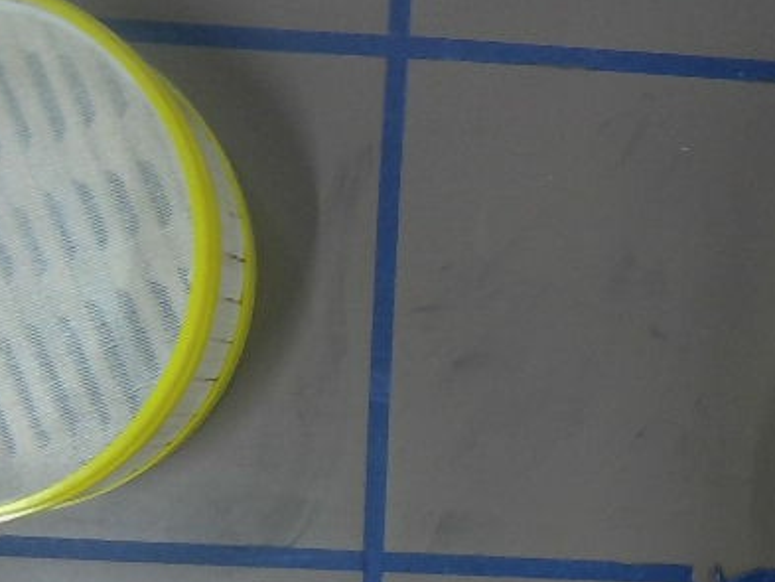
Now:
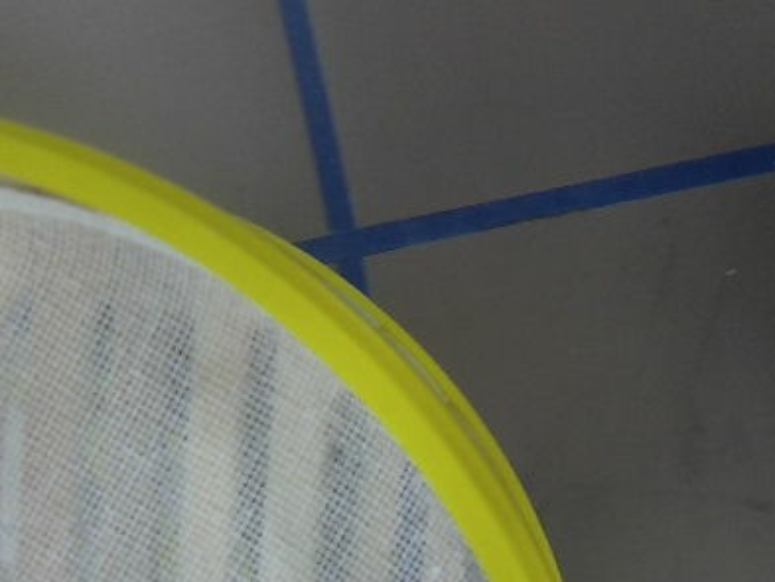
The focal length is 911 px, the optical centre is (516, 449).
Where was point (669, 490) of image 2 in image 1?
[594, 303]
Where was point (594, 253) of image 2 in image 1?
[585, 105]
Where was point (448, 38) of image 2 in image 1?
out of view
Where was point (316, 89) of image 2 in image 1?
out of view
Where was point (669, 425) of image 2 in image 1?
[607, 253]
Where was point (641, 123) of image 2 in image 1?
[647, 15]
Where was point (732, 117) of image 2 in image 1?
[716, 30]
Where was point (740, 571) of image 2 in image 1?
[631, 380]
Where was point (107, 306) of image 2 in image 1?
out of view
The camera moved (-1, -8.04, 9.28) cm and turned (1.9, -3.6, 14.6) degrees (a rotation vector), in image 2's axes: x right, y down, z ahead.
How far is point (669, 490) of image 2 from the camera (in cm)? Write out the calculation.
In image 1: (594, 303)
Lens distortion: small
Corrected for the turn = (594, 303) rotated by (-1.9, 3.6, -14.6) degrees = (615, 311)
Disparity in y = 311 − 490 = -179 px
Pixels from centre = 311 − 449 = -138 px
Depth = (focal length × move down − pixels from centre × move ahead) / disparity = (911 × (-8.04) − (-138) × 9.28) / (-179) = (-7324.44 − (-1280.64)) / (-179) = -6043.8 / (-179) = 33.8 cm
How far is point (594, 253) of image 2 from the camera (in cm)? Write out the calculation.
In image 1: (585, 105)
Lens distortion: small
Corrected for the turn = (585, 105) rotated by (-1.9, 3.6, -14.6) degrees = (556, 124)
Disparity in y = 124 − 253 = -129 px
Pixels from centre = 124 − 449 = -325 px
Depth = (focal length × move down − pixels from centre × move ahead) / disparity = (911 × (-8.04) − (-325) × 9.28) / (-129) = (-7324.44 − (-3016)) / (-129) = -4308.44 / (-129) = 33.4 cm
